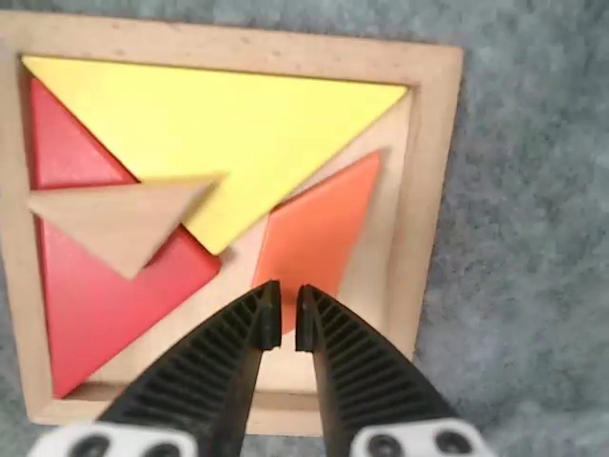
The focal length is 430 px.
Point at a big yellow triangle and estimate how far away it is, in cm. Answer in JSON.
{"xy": [229, 128], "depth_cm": 11.1}
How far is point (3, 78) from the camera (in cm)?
10.6
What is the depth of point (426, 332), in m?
0.141
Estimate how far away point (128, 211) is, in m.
0.114
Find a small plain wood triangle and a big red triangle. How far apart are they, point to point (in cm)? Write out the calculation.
Small plain wood triangle: pixel (120, 223), depth ≈ 11.5 cm
Big red triangle: pixel (89, 286), depth ≈ 12.4 cm
Gap in the image plane ≈ 2.2 cm
Depth gap = 12.4 - 11.5 = 0.9 cm
Straight-line distance = √(gap in the image plane² + depth gap²) = √(2.2² + 0.9²) = 2.4 cm
